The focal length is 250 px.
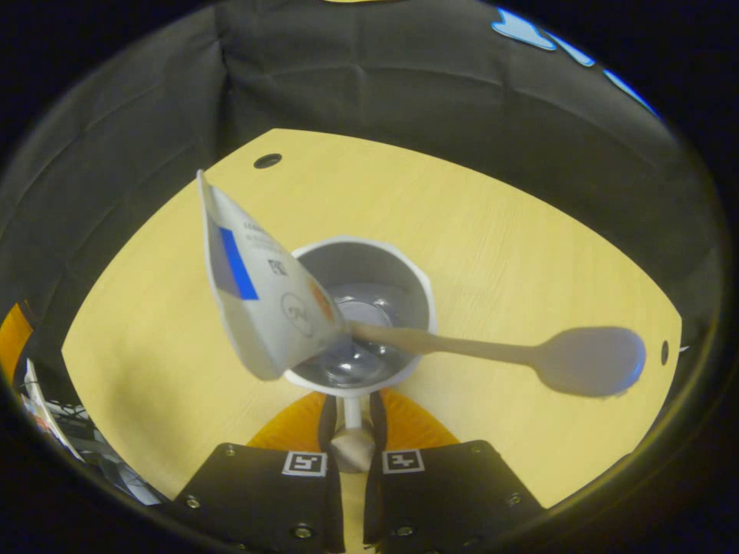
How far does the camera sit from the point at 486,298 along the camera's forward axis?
0.24 metres

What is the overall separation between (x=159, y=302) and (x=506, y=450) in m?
0.43

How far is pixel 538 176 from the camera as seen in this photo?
39.4cm

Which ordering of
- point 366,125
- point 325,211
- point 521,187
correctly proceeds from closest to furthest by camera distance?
1. point 325,211
2. point 521,187
3. point 366,125

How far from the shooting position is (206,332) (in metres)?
0.22

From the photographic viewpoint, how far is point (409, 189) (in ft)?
1.10

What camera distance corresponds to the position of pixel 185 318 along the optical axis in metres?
0.23

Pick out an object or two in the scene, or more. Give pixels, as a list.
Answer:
- white plastic cup (359,312)

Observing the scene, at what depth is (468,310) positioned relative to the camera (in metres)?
0.23

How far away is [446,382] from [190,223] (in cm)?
41.2

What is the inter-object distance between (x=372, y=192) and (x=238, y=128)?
2.867 feet

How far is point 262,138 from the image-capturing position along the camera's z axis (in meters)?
0.47

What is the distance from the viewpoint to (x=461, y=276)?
0.25m

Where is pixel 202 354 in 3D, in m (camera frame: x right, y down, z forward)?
(-0.169, 0.086, 0.205)

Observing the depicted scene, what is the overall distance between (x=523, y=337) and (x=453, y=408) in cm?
10.7

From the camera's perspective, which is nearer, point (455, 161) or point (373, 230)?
point (373, 230)

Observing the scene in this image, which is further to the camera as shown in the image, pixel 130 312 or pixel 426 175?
pixel 426 175

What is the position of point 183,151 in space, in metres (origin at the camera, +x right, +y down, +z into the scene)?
(-0.620, -0.530, 0.603)
